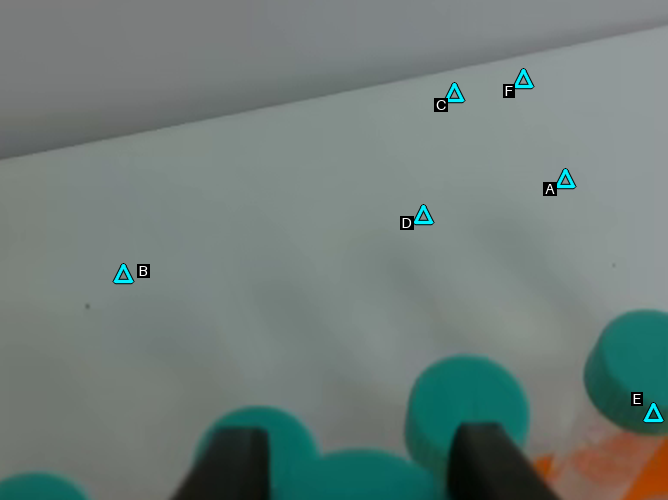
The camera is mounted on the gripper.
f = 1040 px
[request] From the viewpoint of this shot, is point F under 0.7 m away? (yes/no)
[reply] yes
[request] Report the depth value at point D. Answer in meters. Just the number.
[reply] 0.365
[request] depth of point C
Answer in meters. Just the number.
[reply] 0.408
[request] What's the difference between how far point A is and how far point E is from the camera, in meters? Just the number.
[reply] 0.196
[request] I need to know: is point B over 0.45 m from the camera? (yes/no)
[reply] no
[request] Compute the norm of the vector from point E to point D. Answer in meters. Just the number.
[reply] 0.187
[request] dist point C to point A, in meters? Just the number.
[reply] 0.058
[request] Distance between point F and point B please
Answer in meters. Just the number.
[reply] 0.179
